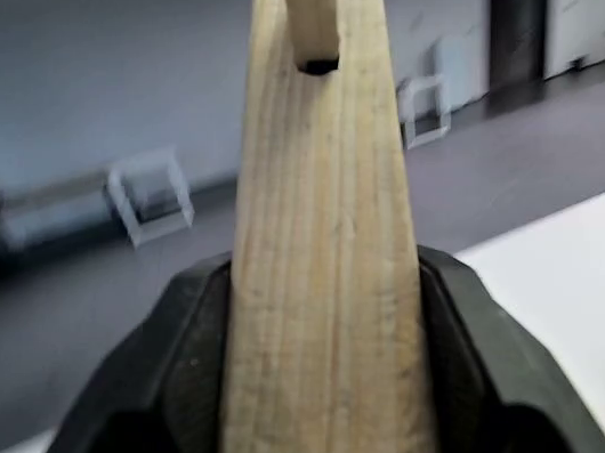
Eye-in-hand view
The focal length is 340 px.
* **depth reading for the point at (x=307, y=216) (centimetres):** 8.0
* **the point at (x=335, y=318) distance to camera (centimetres):** 7.0
* **the point at (x=279, y=340) distance from viewpoint (centimetres):** 6.9
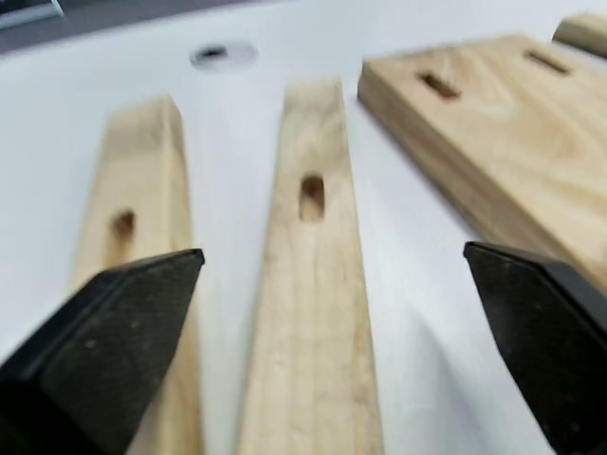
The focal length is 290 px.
* **depth reading for the point at (x=482, y=430) (centimetres):** 9.5
* **the point at (x=528, y=161) distance to camera (centimetres):** 13.4
* **the point at (x=296, y=404) distance from viewpoint (centimetres):** 8.5
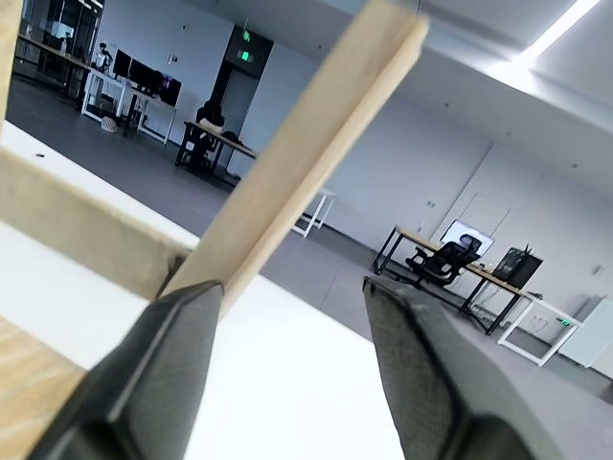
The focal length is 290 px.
* **depth reading for the point at (x=34, y=375) (centimetres):** 13.8
* **the point at (x=26, y=387) distance to camera (centimetres):** 13.2
* **the point at (x=175, y=307) distance from viewpoint (centimetres):** 7.1
